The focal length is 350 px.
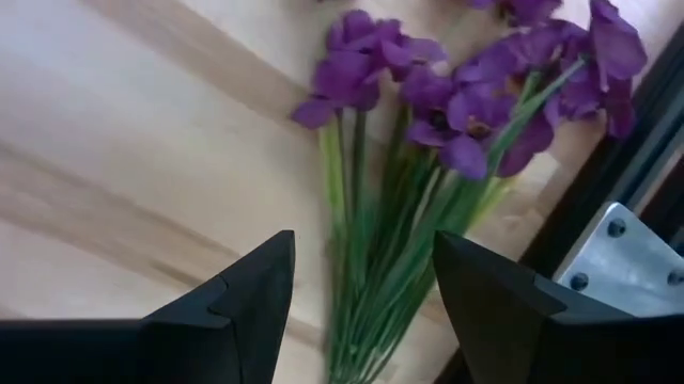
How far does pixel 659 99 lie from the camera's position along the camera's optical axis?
169 millimetres

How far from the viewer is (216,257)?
0.15 meters

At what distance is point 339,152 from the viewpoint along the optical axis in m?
0.14

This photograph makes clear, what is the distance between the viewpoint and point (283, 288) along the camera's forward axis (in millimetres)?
87

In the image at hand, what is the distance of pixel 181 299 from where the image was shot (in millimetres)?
63

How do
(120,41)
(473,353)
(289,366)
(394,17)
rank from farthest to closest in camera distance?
(289,366)
(394,17)
(120,41)
(473,353)

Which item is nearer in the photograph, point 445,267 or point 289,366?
point 445,267

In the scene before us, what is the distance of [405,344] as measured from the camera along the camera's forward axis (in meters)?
0.18

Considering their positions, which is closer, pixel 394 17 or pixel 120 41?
pixel 120 41

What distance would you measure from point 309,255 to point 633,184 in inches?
6.35

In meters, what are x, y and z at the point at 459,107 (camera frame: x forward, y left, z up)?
(0.123, -0.042, 0.029)

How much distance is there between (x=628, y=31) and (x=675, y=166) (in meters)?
0.10

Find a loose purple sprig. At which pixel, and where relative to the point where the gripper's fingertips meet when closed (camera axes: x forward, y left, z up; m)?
(429, 170), offset (0.036, -0.027, 0.026)

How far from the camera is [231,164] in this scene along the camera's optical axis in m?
0.14

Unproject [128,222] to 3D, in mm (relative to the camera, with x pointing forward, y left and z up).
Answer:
(135, 83, -13)

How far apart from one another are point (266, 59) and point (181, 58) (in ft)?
0.10

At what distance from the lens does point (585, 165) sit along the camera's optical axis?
0.18m

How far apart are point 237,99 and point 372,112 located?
5.5cm
